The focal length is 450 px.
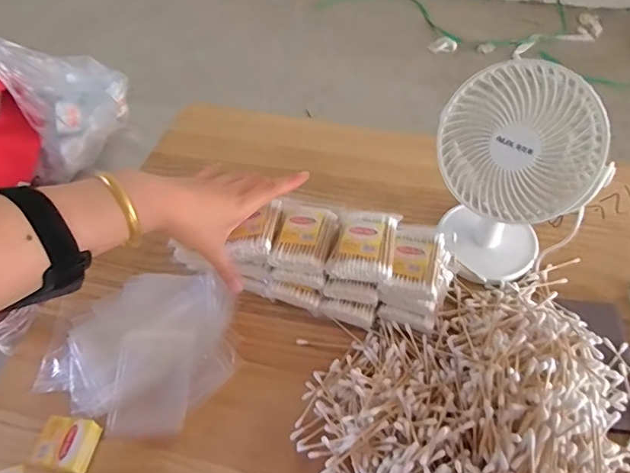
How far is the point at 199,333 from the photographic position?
0.470m

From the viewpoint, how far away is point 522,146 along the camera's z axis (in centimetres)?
37.9

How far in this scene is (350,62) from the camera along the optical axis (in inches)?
64.06

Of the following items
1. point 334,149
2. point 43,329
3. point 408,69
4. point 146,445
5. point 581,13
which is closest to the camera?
point 146,445

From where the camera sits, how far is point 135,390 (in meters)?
0.440

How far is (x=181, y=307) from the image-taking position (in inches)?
19.10

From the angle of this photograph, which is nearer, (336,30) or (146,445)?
(146,445)

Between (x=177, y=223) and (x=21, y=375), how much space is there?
0.247 m

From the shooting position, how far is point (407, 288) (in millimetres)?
419

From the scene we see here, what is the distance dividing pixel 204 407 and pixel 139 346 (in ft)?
0.302

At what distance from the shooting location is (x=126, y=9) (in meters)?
2.024

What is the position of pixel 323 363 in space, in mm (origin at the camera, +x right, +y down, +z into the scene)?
(9, 128, 453)

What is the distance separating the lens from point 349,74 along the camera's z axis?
160.0 cm

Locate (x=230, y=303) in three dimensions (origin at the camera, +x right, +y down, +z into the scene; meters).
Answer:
(-0.091, 0.072, 0.492)

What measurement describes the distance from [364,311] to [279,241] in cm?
11.2

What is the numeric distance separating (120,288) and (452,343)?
362mm

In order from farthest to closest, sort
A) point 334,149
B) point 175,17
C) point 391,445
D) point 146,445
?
point 175,17 > point 334,149 > point 146,445 > point 391,445

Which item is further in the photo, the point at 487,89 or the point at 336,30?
the point at 336,30

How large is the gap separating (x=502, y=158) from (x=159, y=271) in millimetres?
385

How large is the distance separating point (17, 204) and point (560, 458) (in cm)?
42.0

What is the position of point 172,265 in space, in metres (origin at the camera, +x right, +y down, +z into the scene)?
(-0.162, 0.034, 0.523)

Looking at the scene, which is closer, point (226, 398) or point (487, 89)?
point (487, 89)

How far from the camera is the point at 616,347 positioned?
42.6cm
